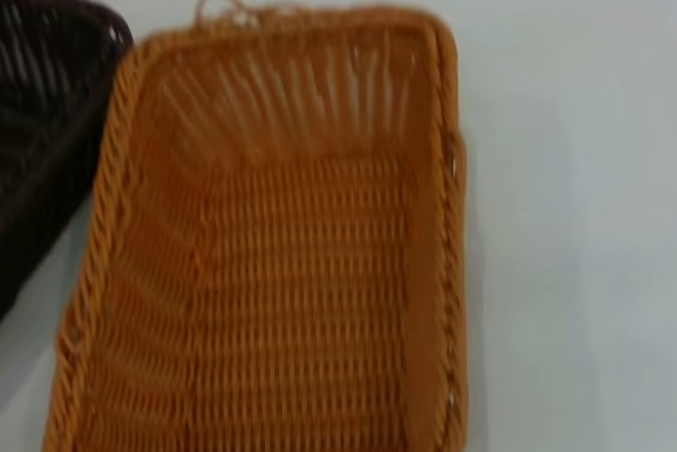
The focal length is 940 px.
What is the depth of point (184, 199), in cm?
55.0
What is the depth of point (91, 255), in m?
0.471
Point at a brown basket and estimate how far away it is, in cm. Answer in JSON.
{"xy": [262, 350], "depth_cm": 51.2}
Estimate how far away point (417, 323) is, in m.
0.473
